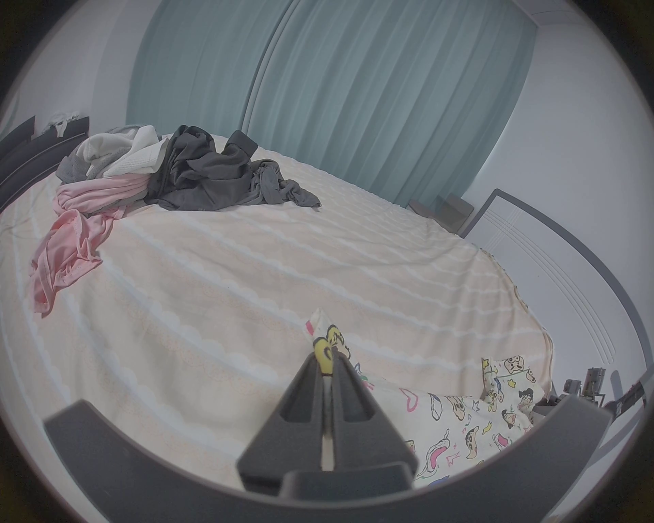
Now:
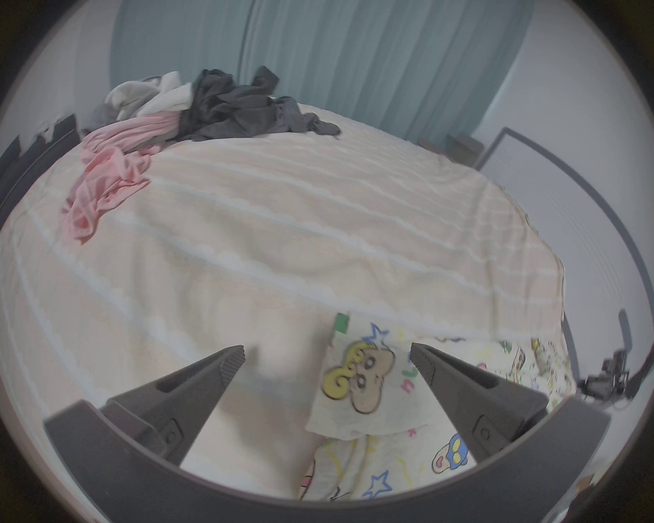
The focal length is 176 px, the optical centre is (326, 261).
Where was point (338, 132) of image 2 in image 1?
[318, 204]
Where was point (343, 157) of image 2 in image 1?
[313, 240]
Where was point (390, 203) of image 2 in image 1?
[351, 312]
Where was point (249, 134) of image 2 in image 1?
[216, 206]
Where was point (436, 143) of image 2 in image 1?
[426, 204]
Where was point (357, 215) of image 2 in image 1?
[302, 339]
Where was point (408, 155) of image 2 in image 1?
[393, 226]
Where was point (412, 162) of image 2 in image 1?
[396, 235]
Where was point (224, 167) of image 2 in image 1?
[173, 256]
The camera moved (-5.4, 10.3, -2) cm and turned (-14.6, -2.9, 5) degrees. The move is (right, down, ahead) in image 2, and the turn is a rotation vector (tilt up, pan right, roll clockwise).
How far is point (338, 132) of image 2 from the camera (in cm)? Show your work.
Match in image 1: (318, 204)
Lens distortion: too large to triangulate
Depth by eye ≈ 43.7 cm
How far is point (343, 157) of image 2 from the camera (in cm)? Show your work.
Match in image 1: (313, 240)
Lens distortion: too large to triangulate
Depth by eye ≈ 36.1 cm
